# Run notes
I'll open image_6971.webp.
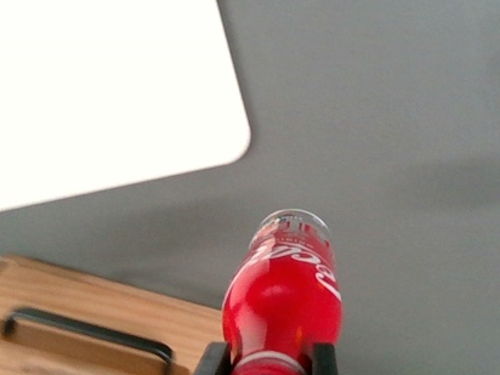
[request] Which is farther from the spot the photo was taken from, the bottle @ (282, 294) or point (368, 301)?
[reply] Point (368, 301)
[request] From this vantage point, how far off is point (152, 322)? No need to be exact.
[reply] 53 centimetres
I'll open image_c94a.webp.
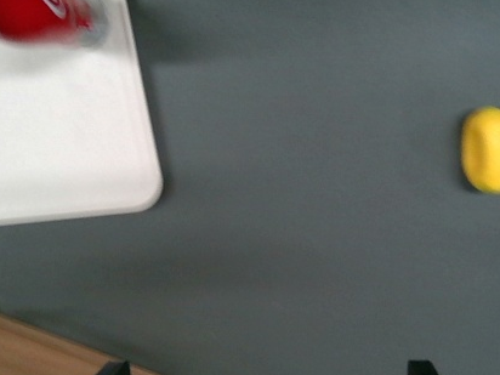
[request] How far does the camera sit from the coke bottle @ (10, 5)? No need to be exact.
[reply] 34 centimetres
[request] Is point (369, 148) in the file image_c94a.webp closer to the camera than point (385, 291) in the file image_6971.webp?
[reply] Yes
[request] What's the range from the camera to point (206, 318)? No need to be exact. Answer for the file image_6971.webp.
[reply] 56 centimetres
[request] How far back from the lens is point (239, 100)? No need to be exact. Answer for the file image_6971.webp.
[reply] 49 centimetres
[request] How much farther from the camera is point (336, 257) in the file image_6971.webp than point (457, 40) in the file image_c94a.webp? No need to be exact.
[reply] 12 centimetres
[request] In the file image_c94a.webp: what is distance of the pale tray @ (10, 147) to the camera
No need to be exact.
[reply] 50 centimetres
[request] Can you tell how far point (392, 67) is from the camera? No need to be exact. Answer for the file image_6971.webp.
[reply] 47 centimetres
